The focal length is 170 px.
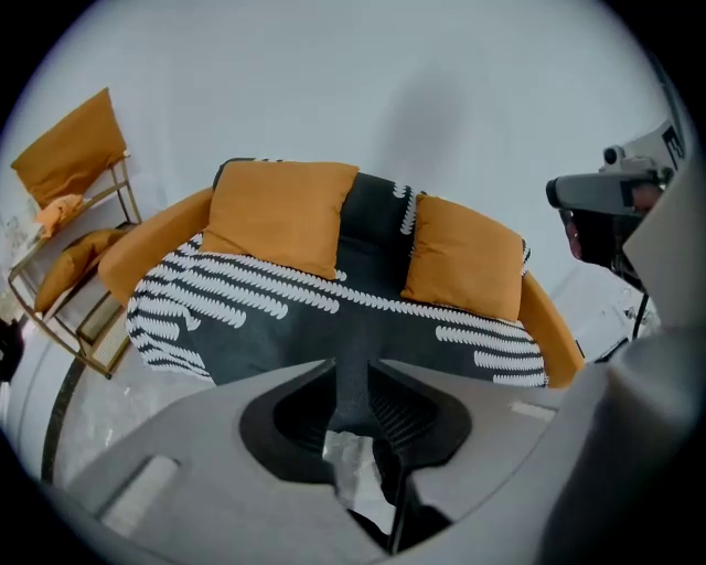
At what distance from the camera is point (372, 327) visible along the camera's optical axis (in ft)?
1.417

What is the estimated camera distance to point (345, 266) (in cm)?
58.2

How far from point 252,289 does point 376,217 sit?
50.3cm

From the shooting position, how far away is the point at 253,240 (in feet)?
1.520

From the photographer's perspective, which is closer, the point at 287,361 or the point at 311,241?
the point at 287,361

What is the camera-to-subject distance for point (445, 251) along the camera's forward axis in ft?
1.644

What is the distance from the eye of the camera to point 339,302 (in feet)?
1.517

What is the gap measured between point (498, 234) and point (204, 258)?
1.070 metres

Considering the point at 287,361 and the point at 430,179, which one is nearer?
the point at 287,361

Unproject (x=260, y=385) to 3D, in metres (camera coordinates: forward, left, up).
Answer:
(0.061, 0.040, -0.047)

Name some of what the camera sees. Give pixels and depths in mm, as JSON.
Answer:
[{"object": "blanket", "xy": [332, 321], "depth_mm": 414}]

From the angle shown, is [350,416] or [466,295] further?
[466,295]

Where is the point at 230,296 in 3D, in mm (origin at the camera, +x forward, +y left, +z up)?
(388, 326, -43)

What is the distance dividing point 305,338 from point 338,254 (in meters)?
0.345

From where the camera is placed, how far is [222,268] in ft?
1.446

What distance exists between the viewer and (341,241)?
64.9cm

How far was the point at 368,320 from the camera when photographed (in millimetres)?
445

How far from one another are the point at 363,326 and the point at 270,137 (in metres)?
0.802
